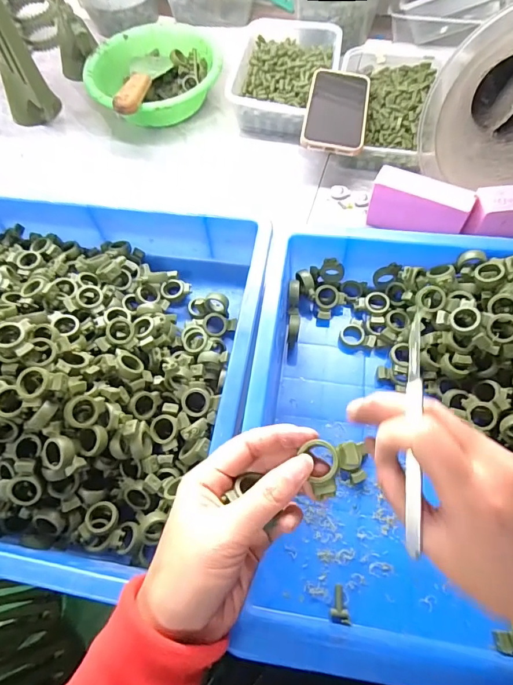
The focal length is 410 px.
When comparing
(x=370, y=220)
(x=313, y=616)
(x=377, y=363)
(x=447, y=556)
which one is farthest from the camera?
(x=370, y=220)

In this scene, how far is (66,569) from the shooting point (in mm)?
297

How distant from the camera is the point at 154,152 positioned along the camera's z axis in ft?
2.016

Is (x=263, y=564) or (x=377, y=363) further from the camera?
(x=377, y=363)

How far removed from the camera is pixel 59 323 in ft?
1.345

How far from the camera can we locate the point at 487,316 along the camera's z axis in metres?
0.386

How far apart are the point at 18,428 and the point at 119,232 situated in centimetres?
25.0

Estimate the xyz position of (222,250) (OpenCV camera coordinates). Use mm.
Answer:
(-41, -110, 493)

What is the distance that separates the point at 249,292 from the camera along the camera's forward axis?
40.1cm

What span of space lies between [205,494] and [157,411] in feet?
0.510

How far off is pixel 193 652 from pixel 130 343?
25.9cm

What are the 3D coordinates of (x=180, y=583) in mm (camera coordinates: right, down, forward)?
(-41, 132, 226)

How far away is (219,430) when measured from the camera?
1.134ft

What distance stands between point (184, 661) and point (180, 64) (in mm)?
734

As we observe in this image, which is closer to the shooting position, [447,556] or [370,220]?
[447,556]

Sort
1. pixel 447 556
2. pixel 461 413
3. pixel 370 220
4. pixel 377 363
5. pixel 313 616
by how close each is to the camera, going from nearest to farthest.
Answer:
1. pixel 447 556
2. pixel 313 616
3. pixel 461 413
4. pixel 377 363
5. pixel 370 220

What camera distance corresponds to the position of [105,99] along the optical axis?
0.589m

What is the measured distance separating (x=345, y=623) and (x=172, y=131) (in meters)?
0.660

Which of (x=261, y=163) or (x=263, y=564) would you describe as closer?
(x=263, y=564)

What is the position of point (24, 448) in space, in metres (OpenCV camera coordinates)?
(-0.201, 0.092, 0.357)

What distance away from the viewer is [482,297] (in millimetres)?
408

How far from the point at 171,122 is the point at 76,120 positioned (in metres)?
0.171

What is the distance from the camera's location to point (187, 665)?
225 mm
